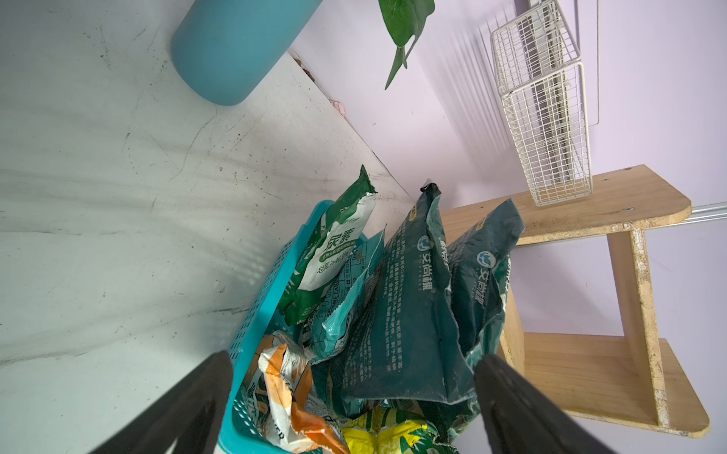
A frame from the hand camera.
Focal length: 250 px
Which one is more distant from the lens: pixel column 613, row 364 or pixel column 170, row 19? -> pixel column 613, row 364
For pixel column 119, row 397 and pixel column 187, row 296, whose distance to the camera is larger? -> pixel column 187, row 296
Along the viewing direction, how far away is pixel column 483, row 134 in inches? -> 22.6
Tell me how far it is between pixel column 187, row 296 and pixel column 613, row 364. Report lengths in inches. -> 32.2
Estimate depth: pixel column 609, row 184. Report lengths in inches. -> 17.6
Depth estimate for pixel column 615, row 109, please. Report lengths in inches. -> 18.7
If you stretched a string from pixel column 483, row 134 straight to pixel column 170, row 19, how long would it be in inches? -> 22.9
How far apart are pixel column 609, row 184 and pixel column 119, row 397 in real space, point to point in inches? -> 28.5
